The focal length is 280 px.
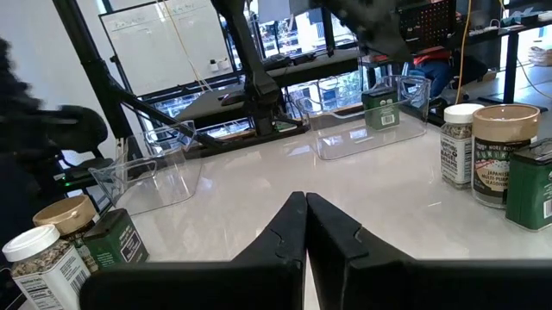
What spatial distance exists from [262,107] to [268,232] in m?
0.670

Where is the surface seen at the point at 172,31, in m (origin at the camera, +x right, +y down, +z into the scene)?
(-1.266, -1.486, 3.295)

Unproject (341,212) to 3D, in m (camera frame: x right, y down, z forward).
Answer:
(0.019, 0.017, 0.085)

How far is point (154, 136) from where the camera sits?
699 millimetres

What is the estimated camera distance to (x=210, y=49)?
3.268 m

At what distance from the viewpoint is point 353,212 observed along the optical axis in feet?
1.246

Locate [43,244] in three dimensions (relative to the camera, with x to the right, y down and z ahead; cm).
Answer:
(-24.0, 9.1, 28.3)

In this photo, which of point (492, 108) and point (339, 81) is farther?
point (339, 81)

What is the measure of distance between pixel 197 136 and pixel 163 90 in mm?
3238

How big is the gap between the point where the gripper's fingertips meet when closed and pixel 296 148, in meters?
0.547

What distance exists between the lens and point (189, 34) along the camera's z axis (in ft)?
10.641

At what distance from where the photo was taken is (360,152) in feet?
1.812

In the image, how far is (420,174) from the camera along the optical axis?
1.406 ft

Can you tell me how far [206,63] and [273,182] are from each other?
3.169m

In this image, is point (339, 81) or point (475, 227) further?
point (339, 81)

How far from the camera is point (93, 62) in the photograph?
25.09 inches

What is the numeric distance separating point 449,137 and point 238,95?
1.030 m

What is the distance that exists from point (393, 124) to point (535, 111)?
0.847 feet

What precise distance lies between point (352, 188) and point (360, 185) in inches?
0.59

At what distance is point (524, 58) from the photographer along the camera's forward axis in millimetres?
2663

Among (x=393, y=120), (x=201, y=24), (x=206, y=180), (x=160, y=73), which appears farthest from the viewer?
(x=160, y=73)

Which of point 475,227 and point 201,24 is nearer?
point 475,227

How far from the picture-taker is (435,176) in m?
0.414

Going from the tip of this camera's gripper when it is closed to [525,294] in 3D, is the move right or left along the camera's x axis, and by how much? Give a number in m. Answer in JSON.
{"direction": "right", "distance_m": 0.020}

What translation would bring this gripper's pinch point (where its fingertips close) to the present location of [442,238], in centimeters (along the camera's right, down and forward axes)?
(16.6, 7.1, 19.0)

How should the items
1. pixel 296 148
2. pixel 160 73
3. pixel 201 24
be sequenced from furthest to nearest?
1. pixel 160 73
2. pixel 201 24
3. pixel 296 148

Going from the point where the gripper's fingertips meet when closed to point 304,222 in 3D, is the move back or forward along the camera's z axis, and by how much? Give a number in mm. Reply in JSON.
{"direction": "back", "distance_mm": 32}
